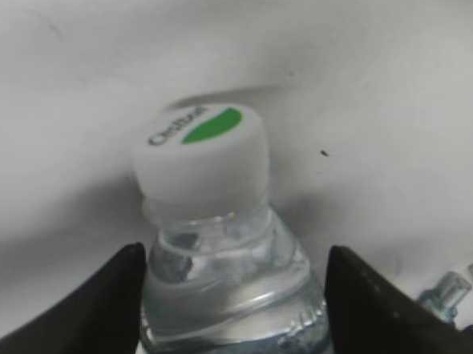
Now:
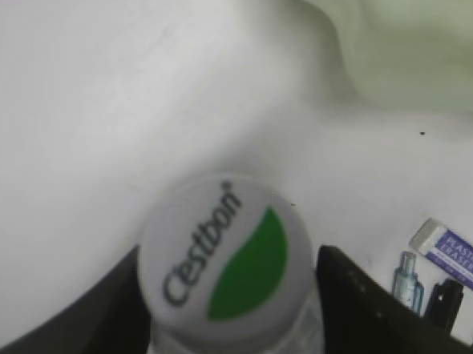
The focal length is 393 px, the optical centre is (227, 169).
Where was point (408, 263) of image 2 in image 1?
[452, 293]
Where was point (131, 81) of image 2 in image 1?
out of view
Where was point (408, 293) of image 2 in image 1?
hidden
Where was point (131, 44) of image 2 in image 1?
out of view
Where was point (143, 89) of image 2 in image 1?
out of view
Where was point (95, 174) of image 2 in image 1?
out of view
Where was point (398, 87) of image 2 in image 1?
out of view
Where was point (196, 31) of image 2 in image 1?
out of view
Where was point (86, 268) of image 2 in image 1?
out of view
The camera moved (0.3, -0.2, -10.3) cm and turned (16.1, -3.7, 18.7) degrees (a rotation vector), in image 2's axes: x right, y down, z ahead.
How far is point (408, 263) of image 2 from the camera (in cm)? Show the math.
Match in image 1: (452, 293)
Lens distortion: small
With the camera's turn undone = (452, 293) rotated by (-16.1, 3.7, -18.7) degrees = (568, 335)
Disparity in x = 568 - 408 = 160 px
Pixels from centre = 568 - 227 = 341 px
Depth = (focal length × move right - pixels from centre × move ahead) / disparity = (393 × 0.3 - 341 × (-10.3)) / 160 = (117.9 - (-3512.3)) / 160 = 3630.2 / 160 = 22.7 cm
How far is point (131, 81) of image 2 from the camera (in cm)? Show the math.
Match in image 1: out of view, so can't triangulate
Depth ≈ 20.2 cm
